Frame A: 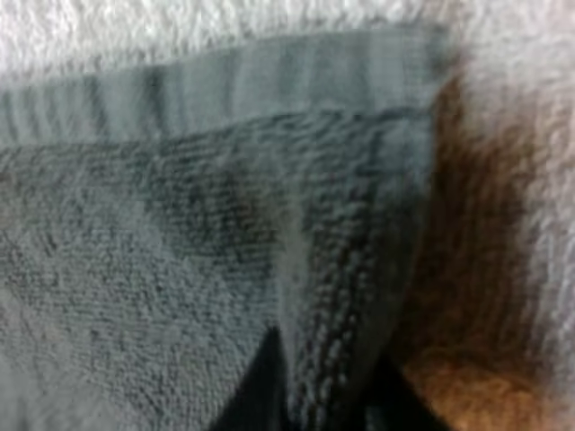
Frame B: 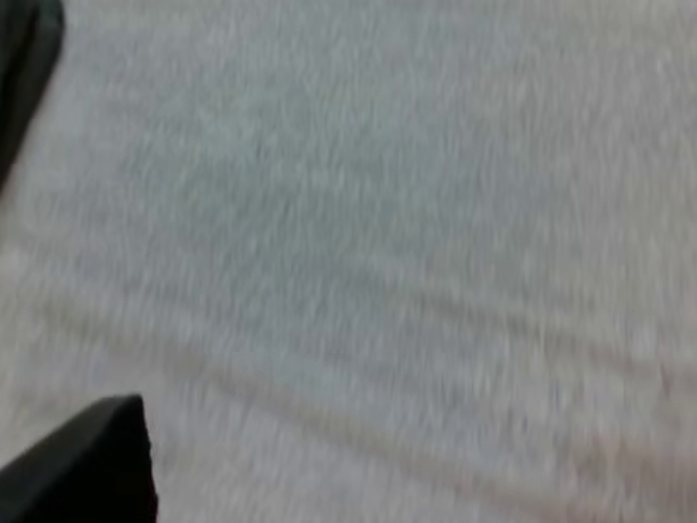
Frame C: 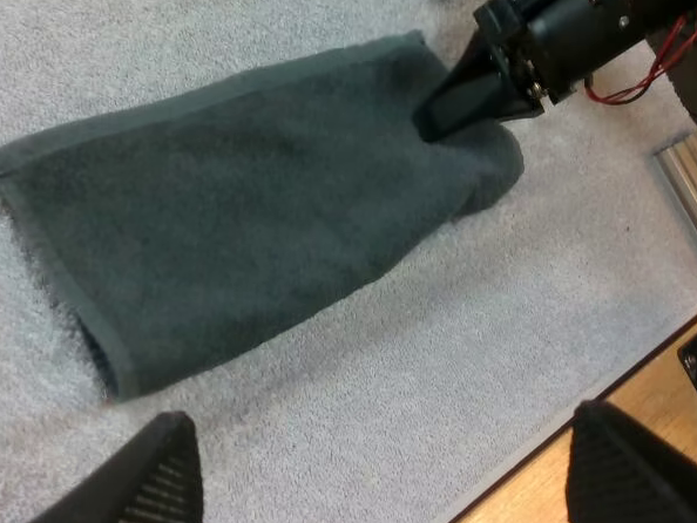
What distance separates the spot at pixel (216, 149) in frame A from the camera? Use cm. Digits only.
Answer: 11.2
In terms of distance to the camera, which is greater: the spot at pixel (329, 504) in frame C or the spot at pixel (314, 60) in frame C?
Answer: spot at pixel (314, 60) in frame C
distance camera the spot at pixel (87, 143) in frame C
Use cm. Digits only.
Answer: 36.2
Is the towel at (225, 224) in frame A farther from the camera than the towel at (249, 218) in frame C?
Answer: no
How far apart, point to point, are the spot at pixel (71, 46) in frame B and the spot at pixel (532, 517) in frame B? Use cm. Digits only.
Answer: 42.6
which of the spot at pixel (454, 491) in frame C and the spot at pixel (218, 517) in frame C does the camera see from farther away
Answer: spot at pixel (454, 491) in frame C
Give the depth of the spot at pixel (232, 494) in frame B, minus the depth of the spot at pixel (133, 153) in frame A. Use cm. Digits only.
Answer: 30.9
